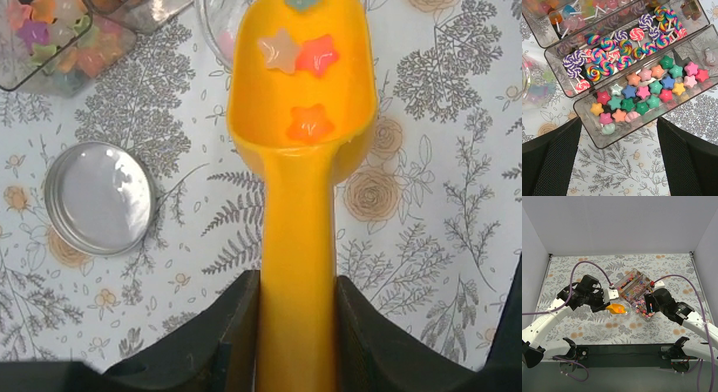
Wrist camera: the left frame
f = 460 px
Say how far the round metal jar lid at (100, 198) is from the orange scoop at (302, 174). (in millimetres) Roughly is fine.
255
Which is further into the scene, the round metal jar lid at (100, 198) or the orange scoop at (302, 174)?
round metal jar lid
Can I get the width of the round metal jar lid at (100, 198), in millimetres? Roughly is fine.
87
